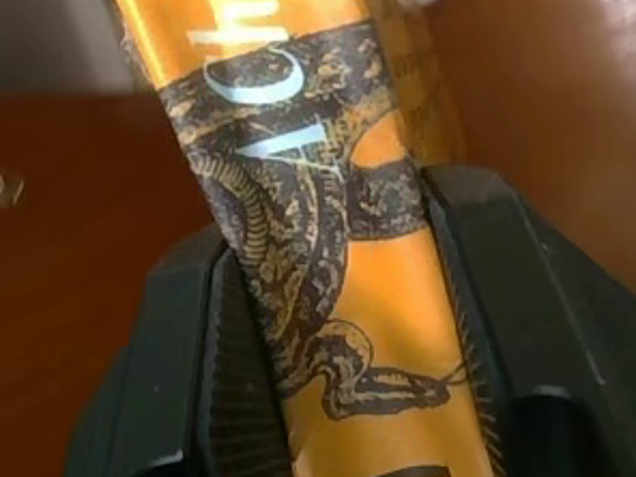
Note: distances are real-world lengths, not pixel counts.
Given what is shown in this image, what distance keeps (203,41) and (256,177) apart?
15 millimetres

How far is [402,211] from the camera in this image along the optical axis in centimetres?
8.8

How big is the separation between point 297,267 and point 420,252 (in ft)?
0.04

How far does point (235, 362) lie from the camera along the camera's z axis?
83 millimetres

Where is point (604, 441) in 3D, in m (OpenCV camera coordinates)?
(0.021, 0.015, 0.064)

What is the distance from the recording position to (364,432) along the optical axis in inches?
3.63

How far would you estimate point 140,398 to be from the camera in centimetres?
7.3

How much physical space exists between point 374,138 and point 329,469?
1.43 inches

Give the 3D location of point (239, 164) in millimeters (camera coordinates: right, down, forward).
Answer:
(-8, -8, 88)

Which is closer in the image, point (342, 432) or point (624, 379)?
point (624, 379)

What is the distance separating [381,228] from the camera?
0.09 metres

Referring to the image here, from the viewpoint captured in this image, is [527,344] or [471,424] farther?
[471,424]

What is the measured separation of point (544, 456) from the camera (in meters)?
0.07

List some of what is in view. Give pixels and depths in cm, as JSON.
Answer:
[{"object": "book", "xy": [288, 89], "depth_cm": 8.6}]

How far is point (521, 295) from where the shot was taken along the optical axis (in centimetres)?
7.5

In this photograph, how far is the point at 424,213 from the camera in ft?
0.29
